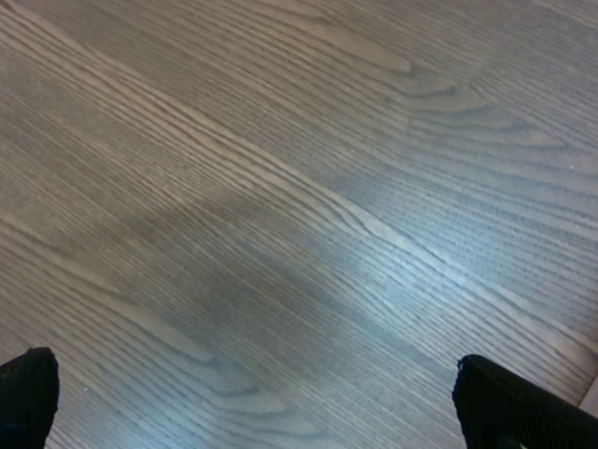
depth from camera for the surface at x=354, y=341
Report lengths in centimetres.
Answer: 31.6
What depth would a depth sensor at the camera report for the surface at x=209, y=191 (centimetres)?
Answer: 32.9
In this picture, how far from the camera is the surface at x=95, y=132 (centimetres)?
Answer: 33.6
Depth reading at the surface at x=502, y=85 (centimetres)?
Answer: 33.1
How far from the camera would you say the surface at x=183, y=327 is (centimetres)?
Answer: 32.0
In the actual world, the surface at x=183, y=327 is how far from the surface at x=502, y=85 (centimetres)?
Answer: 31.7
